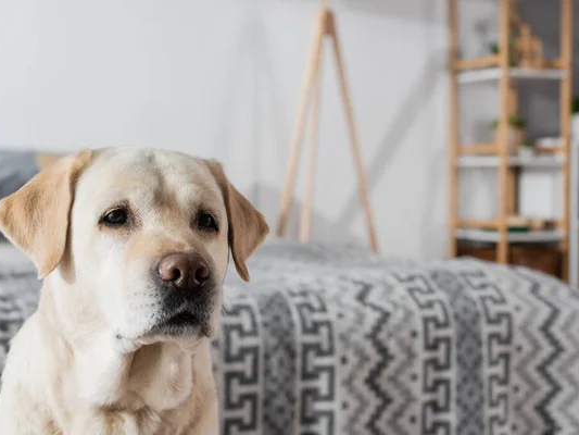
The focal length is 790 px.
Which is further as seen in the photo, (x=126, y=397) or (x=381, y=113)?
(x=381, y=113)

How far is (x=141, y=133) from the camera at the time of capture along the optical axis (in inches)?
148

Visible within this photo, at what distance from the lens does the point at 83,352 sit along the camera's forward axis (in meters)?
1.13

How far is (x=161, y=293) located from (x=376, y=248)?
299cm

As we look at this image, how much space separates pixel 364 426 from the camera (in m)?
1.87

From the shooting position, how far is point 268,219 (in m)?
4.06

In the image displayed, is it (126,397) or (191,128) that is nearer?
(126,397)

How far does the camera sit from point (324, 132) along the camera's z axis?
4221 mm

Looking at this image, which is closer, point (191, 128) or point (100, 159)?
point (100, 159)

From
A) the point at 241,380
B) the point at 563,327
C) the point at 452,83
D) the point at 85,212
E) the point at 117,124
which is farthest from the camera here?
the point at 452,83

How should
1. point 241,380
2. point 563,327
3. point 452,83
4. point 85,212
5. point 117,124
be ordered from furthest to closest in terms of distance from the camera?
1. point 452,83
2. point 117,124
3. point 563,327
4. point 241,380
5. point 85,212

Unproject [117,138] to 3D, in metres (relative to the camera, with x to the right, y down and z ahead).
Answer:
(-0.81, -0.37, 3.72)

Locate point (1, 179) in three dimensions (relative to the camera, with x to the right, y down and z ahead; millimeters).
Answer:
(-1037, -135, 2841)

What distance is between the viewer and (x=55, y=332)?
1.14 metres

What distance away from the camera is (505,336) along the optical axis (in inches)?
80.8

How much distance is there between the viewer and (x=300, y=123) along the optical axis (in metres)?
3.74

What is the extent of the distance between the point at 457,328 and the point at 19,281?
42.5 inches

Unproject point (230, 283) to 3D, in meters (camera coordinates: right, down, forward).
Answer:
(-0.15, 0.16, 1.96)

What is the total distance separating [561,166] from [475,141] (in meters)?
0.51

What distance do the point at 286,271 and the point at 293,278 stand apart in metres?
0.19

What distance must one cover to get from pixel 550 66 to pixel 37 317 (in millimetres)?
3742

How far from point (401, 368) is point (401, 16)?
289 cm

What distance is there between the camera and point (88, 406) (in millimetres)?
1121
